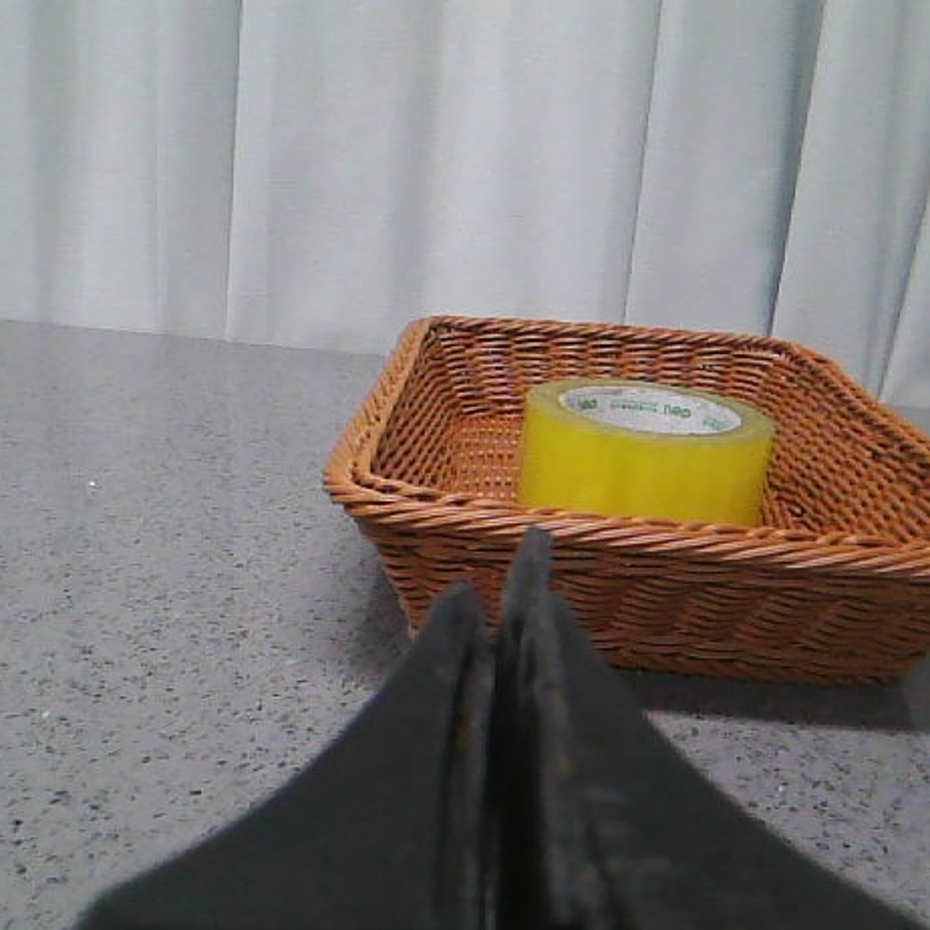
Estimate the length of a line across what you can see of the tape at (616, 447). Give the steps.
True size ≈ 10.5 cm
Opposite edges: (521, 437), (765, 462)
Size in the image = √((765 - 521)² + (462 - 437)²) = 245 px
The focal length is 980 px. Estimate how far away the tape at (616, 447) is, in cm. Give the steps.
Depth = focal length × true size / size in the image = 980 × 10.5 / 245 = 42.0 cm
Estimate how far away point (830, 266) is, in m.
0.756
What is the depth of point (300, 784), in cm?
7.5
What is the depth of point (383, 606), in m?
0.376
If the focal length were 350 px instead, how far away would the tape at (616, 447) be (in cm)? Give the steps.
Depth = focal length × true size / size in the image = 350 × 10.5 / 245 = 15.0 cm
